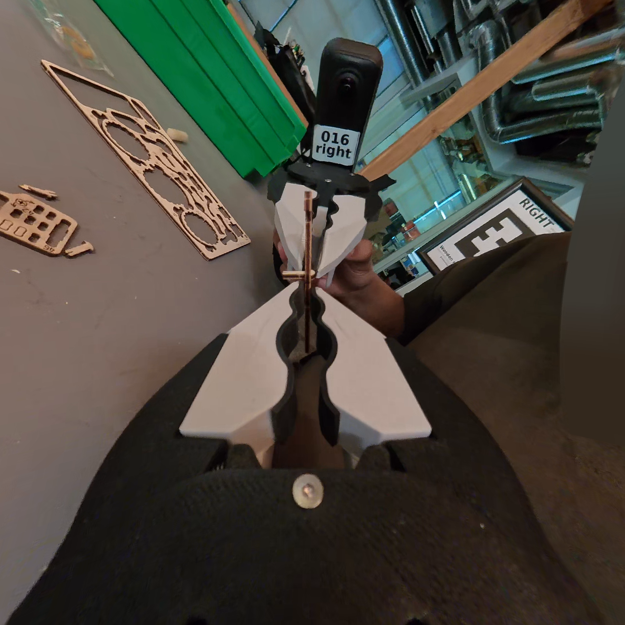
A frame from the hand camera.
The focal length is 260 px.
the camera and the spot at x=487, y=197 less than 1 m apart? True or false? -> false
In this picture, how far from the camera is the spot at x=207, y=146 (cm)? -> Depth: 34.0 cm.
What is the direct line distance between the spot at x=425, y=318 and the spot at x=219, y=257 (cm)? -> About 26.3 cm, straight-line.
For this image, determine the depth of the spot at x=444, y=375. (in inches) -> Roughly 8.2 in.
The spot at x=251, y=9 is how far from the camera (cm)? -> The depth is 452.2 cm.
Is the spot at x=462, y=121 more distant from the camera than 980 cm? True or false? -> false
